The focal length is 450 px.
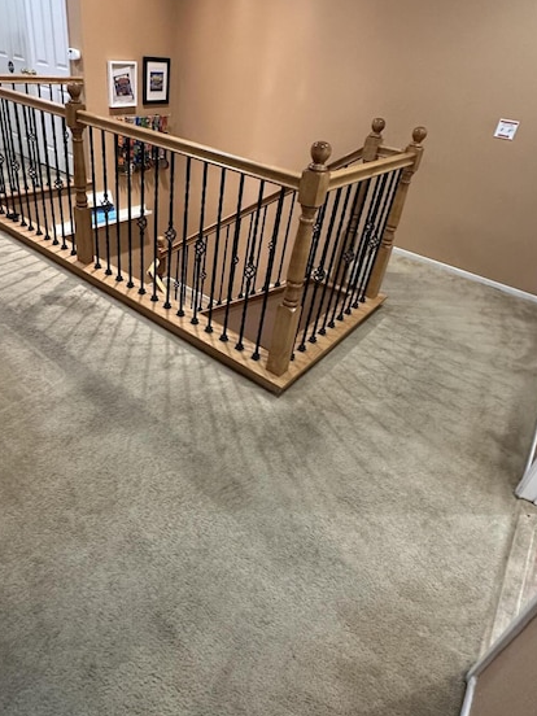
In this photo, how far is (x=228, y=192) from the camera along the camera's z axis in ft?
15.9

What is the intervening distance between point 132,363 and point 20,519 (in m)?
0.82

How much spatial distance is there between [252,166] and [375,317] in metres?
1.44

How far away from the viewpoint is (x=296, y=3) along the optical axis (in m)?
3.35

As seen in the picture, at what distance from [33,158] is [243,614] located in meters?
3.03

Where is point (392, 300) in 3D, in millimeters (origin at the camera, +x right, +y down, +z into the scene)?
(822, -416, 3094)

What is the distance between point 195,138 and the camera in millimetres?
4556

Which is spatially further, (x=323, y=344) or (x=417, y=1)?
(x=417, y=1)

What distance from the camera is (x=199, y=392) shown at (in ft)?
6.66

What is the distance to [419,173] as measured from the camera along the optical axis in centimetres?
344

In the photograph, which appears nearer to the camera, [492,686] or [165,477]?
[492,686]

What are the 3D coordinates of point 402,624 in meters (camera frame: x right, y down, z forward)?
(0.38, 0.75, 1.45)

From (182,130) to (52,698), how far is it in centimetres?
479

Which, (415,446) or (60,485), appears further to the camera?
(415,446)

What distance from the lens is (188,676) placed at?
49.0 inches

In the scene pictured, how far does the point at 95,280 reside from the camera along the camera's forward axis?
101 inches

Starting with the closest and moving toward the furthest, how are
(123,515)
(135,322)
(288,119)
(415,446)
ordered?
(123,515)
(415,446)
(135,322)
(288,119)

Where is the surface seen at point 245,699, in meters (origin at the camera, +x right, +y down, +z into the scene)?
(-0.07, 0.83, 1.24)

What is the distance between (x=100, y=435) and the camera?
1.75m

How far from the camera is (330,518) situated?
5.47 ft

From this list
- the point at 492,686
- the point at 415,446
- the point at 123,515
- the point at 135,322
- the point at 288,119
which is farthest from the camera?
the point at 288,119

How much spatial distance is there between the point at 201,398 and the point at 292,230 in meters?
2.84

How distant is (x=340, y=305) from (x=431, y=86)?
175 centimetres
